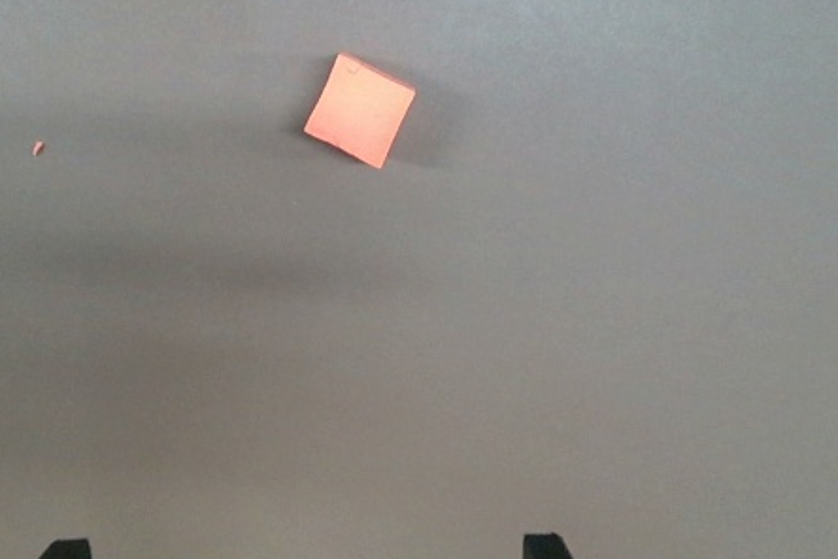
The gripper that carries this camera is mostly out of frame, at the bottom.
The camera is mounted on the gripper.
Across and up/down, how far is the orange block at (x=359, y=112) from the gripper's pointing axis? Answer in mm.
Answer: Right by 16 mm, up by 138 mm
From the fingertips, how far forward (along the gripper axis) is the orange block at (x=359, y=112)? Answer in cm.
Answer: ~38.1 cm
